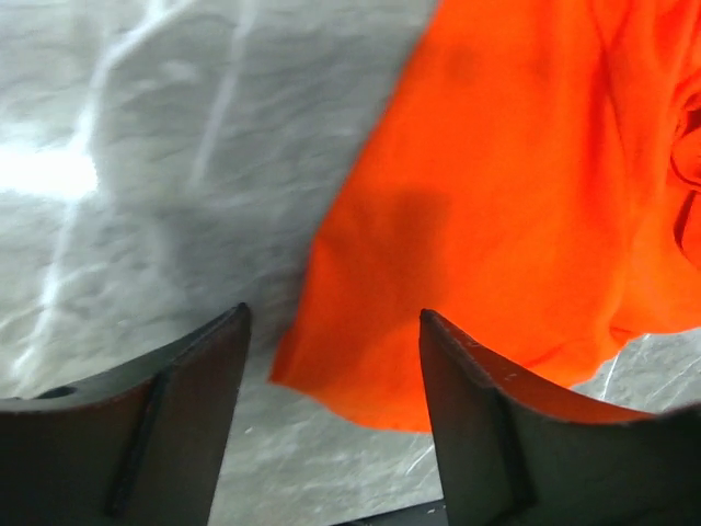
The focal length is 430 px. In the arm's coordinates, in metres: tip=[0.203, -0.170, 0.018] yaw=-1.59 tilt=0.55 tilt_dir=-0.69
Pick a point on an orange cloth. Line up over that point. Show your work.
Orange cloth: pixel (517, 202)
Where the gripper would land: (324, 304)
Offset right in the picture: about 0.075 m
Offset up in the picture: about 0.032 m
Picture right, in the arm's axes = (cos(yaw), sin(yaw)) = (cos(-1.59), sin(-1.59)) = (-0.019, -1.000)
Picture up, in the arm's axes = (-sin(yaw), cos(yaw)) = (1.000, -0.019)
Move = offset right * picture right + offset up * picture up = 0.075 * (-0.019, -1.000) + 0.032 * (1.000, -0.019) = (0.031, -0.076) m
Target = tip + move = (0.203, -0.170) + (0.031, -0.076) = (0.234, -0.246) m
Distance to move = sqrt(0.031^2 + (-0.076)^2) = 0.082 m
Lined up before moving (within 0.02 m)? 0.082 >= 0.02, so no
